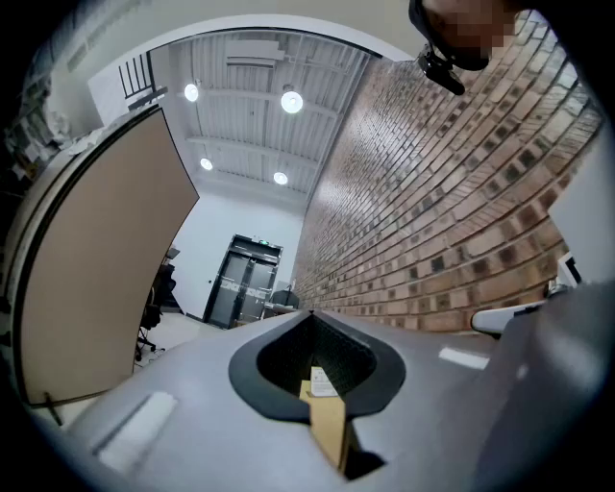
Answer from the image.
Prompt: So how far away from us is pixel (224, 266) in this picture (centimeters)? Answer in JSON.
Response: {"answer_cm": 415.9}

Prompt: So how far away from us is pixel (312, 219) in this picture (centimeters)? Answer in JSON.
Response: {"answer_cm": 328.4}

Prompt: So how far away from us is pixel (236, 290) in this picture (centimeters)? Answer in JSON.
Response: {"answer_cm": 401.6}

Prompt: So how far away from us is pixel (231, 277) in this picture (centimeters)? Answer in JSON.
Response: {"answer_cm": 411.5}

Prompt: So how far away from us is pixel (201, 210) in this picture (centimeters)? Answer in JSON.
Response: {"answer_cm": 449.3}

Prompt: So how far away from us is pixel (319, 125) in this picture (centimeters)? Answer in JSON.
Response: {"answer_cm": 349.8}

